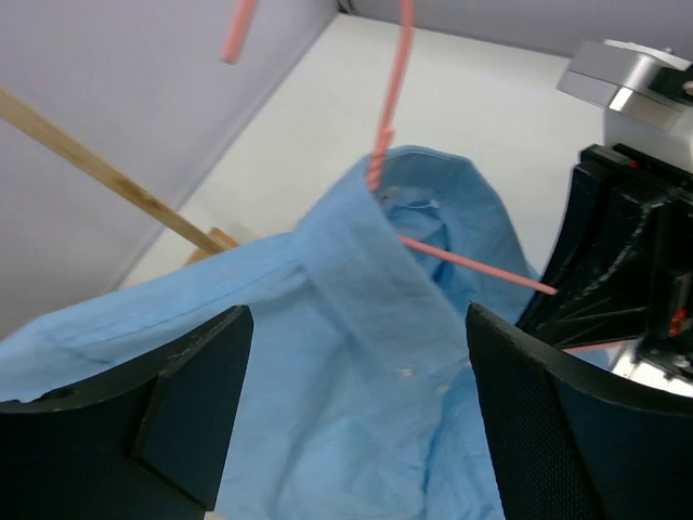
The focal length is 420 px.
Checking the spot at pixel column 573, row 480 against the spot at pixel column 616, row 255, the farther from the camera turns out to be the spot at pixel column 616, row 255.
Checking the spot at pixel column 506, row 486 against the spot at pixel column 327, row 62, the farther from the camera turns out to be the spot at pixel column 327, row 62.
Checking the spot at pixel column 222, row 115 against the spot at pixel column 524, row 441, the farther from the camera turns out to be the spot at pixel column 222, row 115.
